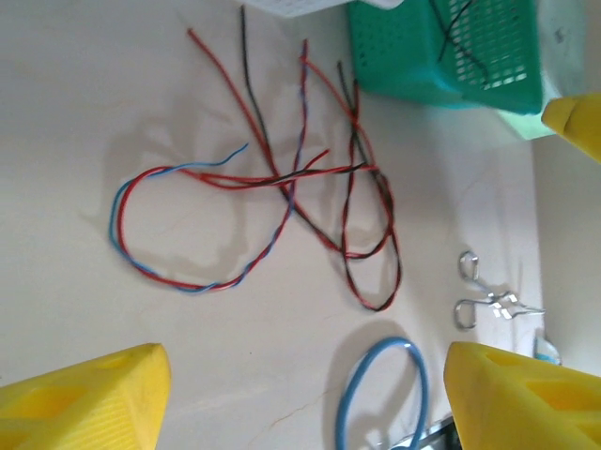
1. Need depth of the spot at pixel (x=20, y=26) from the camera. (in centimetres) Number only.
21.2
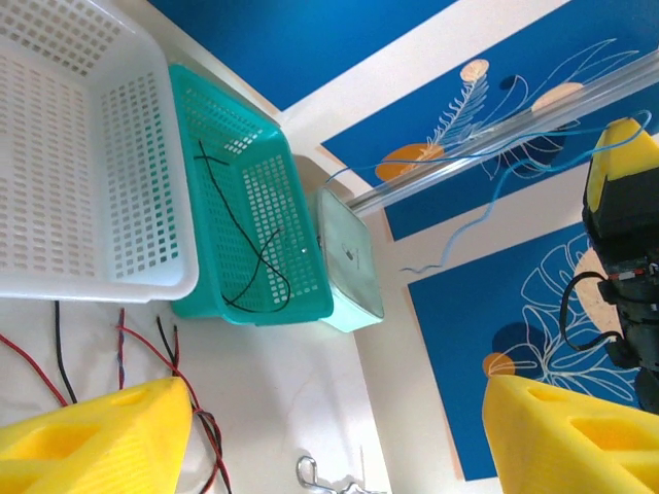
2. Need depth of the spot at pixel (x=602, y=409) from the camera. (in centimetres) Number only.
7.3
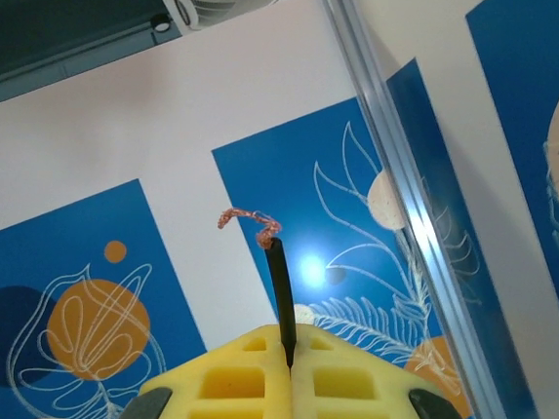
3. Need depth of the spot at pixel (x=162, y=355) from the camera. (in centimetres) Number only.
62.1
